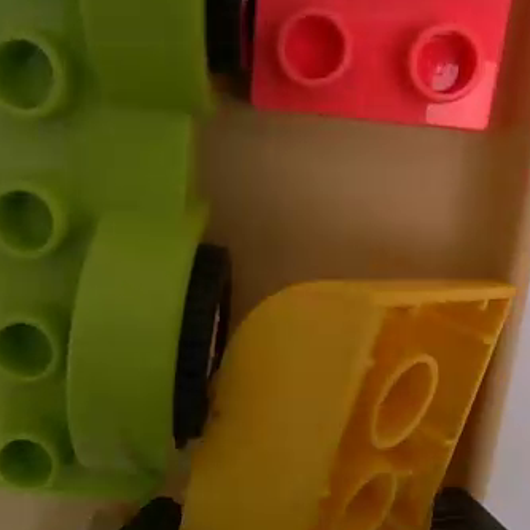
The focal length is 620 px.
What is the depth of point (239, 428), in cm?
7.2
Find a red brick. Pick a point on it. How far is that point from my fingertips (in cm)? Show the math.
Where the fingertips would meet: pixel (309, 527), depth ≈ 9.5 cm
Red brick: pixel (389, 10), depth ≈ 7.4 cm
Ahead = object depth - fingertip depth = 7.4 - 9.5 = -2.1 cm
Right of the fingertips ≈ 0.9 cm
Down from the fingertips ≈ -6.9 cm
Straight-line distance = √(ahead² + right² + down²) = √((-2.1)² + 0.9² + (-6.9)²) = 7.3 cm
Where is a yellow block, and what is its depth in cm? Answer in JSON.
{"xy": [293, 457], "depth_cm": 6.7}
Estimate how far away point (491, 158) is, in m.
0.091
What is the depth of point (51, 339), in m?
0.073
